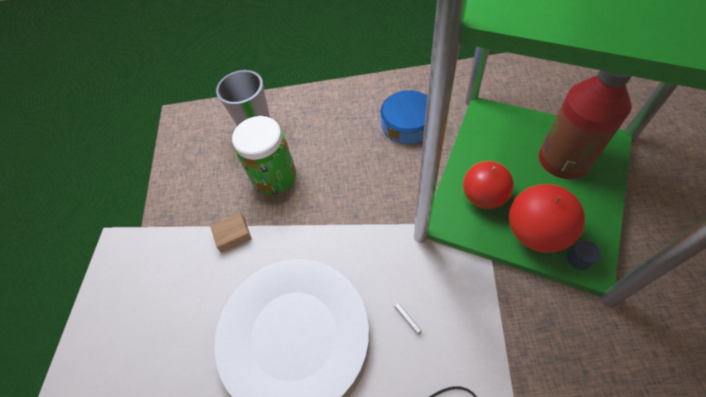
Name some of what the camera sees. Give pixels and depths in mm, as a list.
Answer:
- can [404,117]: 602 mm
- block [230,232]: 544 mm
- jar [264,155]: 516 mm

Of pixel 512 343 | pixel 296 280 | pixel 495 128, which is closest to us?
pixel 512 343

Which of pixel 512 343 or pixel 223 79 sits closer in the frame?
pixel 512 343

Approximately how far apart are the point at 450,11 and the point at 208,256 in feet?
1.434

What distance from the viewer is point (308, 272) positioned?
511 mm

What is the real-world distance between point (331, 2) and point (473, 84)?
185.7 centimetres

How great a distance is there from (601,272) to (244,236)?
0.440 meters

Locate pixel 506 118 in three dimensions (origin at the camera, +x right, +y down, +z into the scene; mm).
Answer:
(229, -119, 612)

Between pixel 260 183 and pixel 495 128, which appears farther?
pixel 495 128

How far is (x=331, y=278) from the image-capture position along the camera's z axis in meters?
0.503

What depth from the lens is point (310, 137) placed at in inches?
25.32

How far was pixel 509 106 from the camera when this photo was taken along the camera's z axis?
62.4cm

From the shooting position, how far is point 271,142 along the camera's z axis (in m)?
0.514

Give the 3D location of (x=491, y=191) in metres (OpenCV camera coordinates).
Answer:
(0.167, -0.008, 0.495)

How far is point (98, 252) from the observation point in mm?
566

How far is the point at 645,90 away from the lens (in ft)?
2.086

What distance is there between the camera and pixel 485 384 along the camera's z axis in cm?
44.3

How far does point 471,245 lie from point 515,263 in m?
0.055
